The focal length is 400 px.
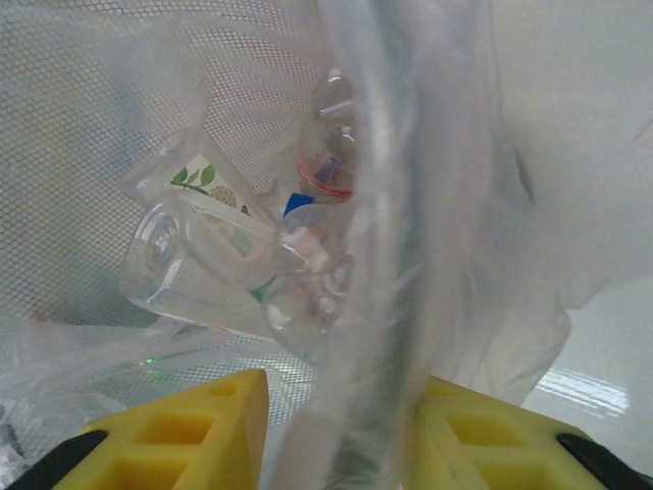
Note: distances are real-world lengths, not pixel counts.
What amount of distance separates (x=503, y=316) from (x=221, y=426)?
0.263 meters

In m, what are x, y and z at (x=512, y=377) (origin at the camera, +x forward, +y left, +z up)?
(0.281, -0.133, -0.093)

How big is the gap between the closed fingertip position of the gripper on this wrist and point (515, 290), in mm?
239

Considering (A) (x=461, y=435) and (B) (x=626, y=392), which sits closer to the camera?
(A) (x=461, y=435)

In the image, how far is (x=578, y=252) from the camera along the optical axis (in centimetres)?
28.5

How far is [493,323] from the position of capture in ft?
0.925

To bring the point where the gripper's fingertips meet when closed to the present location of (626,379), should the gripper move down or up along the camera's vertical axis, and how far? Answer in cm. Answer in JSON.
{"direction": "down", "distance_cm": 5.9}

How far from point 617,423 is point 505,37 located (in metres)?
0.292

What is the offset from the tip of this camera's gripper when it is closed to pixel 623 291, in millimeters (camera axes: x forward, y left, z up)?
(177, -203, 2)

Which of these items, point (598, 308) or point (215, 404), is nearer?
point (215, 404)

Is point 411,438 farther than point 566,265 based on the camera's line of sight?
No

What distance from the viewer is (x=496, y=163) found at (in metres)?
0.295

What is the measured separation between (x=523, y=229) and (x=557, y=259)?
0.033 metres

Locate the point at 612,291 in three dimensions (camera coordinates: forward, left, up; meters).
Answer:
(0.275, -0.199, -0.032)

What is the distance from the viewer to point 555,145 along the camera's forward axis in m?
0.290

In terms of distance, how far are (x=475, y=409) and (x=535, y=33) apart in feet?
1.036

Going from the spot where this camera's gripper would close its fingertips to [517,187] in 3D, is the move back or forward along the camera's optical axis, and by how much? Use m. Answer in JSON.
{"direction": "forward", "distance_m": 0.204}

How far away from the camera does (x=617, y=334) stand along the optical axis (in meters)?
0.275

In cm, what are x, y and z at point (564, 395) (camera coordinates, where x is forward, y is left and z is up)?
(29.5, -17.9, -11.2)

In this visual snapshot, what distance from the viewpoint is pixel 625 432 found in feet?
0.902

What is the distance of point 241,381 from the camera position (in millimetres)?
83

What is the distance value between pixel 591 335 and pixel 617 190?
0.103 metres

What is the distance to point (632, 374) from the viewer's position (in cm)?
27.1

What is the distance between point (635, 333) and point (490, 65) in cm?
21.7

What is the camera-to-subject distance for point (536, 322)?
28.8cm
